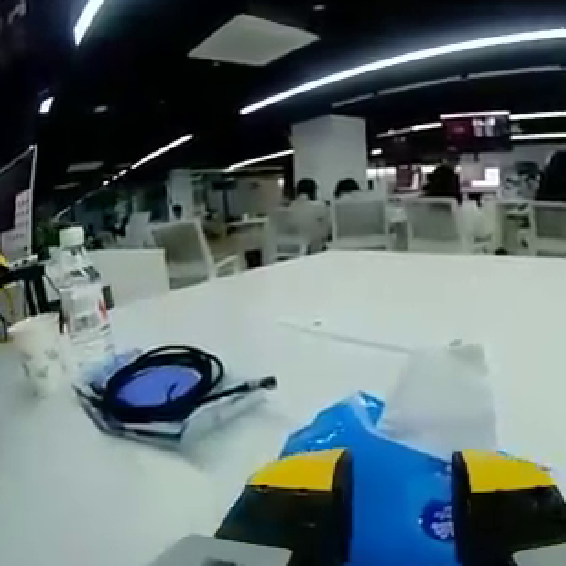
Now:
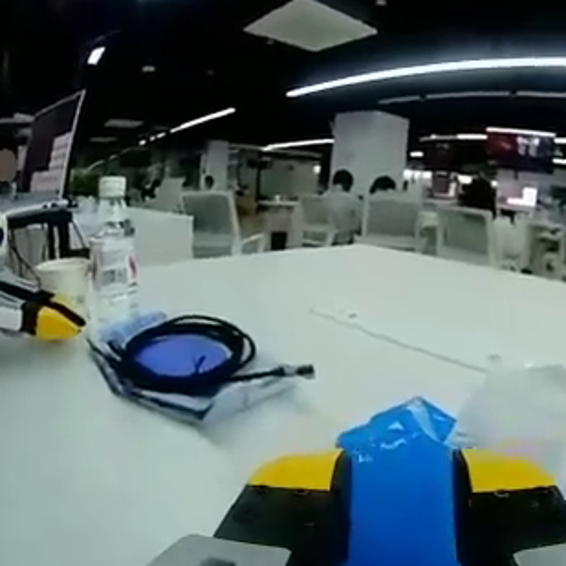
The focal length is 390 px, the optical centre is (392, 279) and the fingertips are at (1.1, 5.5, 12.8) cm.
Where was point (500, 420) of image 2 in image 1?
[425, 403]
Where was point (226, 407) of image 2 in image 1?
[199, 427]
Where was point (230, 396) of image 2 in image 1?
[202, 416]
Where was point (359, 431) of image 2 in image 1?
[306, 431]
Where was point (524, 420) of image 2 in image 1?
[448, 400]
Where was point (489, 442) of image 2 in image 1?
[415, 427]
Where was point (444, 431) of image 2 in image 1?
[374, 420]
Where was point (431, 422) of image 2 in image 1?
[368, 414]
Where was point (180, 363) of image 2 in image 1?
[155, 393]
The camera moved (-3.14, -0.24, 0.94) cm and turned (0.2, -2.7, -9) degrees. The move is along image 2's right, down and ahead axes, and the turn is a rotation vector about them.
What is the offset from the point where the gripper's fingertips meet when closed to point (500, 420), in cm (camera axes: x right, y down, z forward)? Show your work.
In image 1: (425, 403)
Lens distortion: too large to triangulate
Depth by eye ≈ 14.4 cm
Right of the camera ≈ 4.3 cm
Down from the camera ≈ 5.6 cm
From the fingertips = (right, down, depth) − fingertips = (4.3, 5.6, 14.4) − (1.1, 5.5, 12.8) = (3.2, 0.1, 1.6) cm
Would the fingertips close on that exact spot? no
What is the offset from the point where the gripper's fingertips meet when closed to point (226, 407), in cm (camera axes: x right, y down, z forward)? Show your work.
In image 1: (199, 427)
Lens distortion: too large to triangulate
Depth by eye ≈ 26.5 cm
Right of the camera ≈ -12.6 cm
Down from the camera ≈ 9.8 cm
From the fingertips = (right, down, depth) − fingertips = (-12.6, 9.8, 26.5) − (1.1, 5.5, 12.8) = (-13.7, 4.3, 13.7) cm
Would the fingertips close on that exact spot? no
